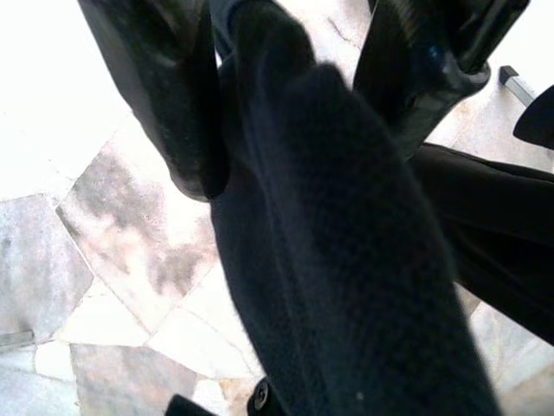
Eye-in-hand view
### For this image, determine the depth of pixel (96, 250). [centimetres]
70.7

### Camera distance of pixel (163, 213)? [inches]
27.6

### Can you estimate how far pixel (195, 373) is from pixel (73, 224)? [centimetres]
45.0

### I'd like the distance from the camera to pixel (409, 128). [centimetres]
6.9

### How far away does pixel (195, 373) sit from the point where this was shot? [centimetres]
83.4

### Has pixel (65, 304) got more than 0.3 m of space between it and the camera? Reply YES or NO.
YES.

